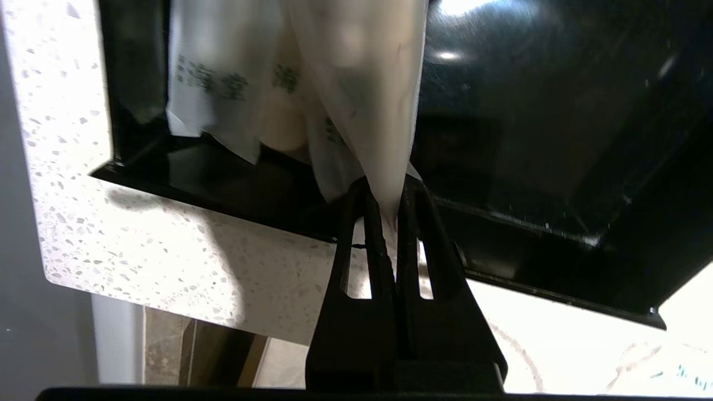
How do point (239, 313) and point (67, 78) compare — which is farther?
point (239, 313)

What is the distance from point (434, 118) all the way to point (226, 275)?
134mm

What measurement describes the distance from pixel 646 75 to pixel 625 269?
0.08 metres

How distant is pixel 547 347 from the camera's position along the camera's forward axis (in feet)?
0.70

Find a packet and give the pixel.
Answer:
(365, 101)

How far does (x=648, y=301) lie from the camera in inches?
5.57

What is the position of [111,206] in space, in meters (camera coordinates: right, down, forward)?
(-0.119, 0.001, 0.174)

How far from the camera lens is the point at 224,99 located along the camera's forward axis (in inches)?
4.79

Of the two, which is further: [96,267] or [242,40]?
[96,267]

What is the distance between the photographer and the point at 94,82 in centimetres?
14.5

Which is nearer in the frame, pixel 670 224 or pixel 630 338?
pixel 670 224

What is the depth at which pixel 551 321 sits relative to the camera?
203 millimetres

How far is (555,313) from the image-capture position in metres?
0.20

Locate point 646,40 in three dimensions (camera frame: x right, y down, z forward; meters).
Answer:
(0.103, -0.059, 0.129)

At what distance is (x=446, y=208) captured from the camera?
0.17 meters

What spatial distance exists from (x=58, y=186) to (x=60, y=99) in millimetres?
44

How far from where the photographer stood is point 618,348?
21.1 cm

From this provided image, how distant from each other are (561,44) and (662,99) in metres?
0.05
